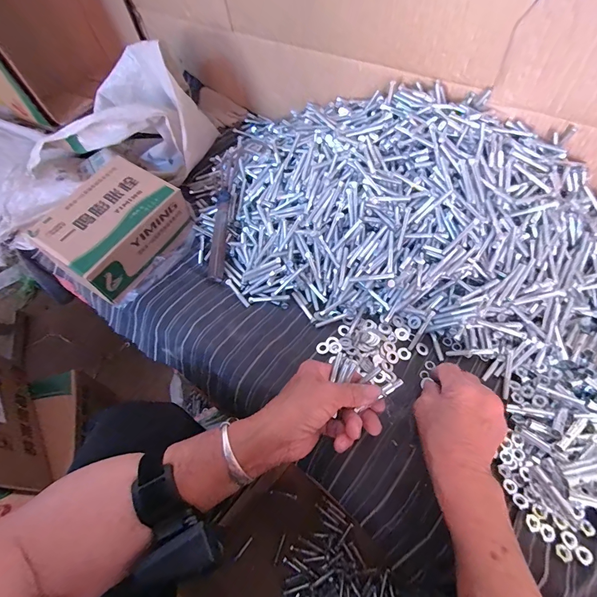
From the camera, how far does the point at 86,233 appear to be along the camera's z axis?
46.5 centimetres

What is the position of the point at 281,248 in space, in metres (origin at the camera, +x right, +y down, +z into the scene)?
(-0.025, -0.071, 0.497)

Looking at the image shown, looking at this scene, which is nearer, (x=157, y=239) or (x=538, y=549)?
(x=538, y=549)

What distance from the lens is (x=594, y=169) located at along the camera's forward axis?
465 mm

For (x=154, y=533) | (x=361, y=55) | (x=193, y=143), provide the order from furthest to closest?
(x=193, y=143), (x=361, y=55), (x=154, y=533)

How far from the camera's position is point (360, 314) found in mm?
466

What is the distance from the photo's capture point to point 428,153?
466 mm

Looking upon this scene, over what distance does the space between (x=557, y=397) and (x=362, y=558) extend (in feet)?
1.653

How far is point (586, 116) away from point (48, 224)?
0.701 metres

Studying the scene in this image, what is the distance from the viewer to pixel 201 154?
0.649m

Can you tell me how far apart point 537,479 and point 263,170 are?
0.519m

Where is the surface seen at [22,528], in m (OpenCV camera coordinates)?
(-0.213, 0.177, 0.265)

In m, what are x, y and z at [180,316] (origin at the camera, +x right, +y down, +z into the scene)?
(-0.160, 0.024, 0.472)

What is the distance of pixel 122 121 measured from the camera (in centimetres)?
55.5

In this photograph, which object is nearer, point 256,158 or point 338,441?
point 338,441

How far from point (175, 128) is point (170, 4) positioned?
352 mm

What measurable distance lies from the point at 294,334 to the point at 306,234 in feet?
0.476

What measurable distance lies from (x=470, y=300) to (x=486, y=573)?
271 millimetres

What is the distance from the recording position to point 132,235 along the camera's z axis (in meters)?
0.466

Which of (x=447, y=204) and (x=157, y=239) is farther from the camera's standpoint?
(x=157, y=239)

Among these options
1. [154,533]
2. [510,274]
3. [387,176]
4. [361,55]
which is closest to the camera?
[154,533]

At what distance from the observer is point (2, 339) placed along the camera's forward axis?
93.6 centimetres

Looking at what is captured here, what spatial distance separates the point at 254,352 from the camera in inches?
17.06
